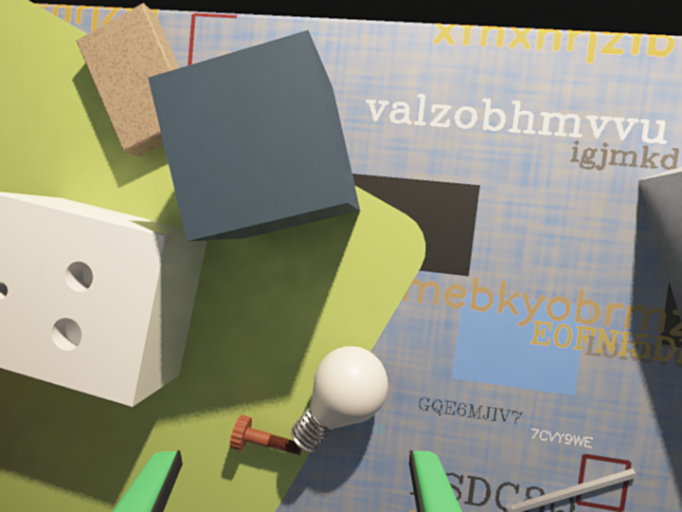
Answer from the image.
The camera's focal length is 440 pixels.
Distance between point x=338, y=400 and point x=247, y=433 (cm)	5.4 centimeters
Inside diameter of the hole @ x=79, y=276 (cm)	1.2 centimeters
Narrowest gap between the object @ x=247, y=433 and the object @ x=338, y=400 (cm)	0.6 centimeters
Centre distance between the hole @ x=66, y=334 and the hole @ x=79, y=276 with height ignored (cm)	2.3 centimeters
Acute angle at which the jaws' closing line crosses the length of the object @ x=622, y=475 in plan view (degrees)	22 deg
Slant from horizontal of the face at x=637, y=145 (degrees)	0 deg
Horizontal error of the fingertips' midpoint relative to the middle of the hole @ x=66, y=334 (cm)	10.2 centimeters
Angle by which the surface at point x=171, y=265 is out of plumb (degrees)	0 deg
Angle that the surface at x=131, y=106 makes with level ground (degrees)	0 deg
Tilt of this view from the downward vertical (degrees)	8 deg
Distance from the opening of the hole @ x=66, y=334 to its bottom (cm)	0.7 centimeters
